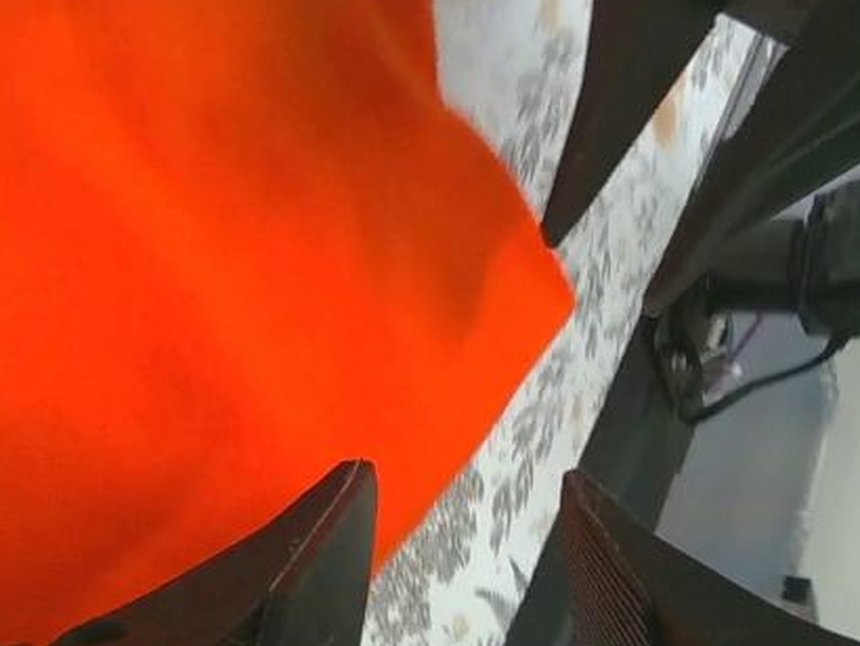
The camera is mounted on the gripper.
Prompt: How far are the tips of the gripper jaws from the fabric near (170, 248)? (Unit: metres)
Response: roughly 0.093 m

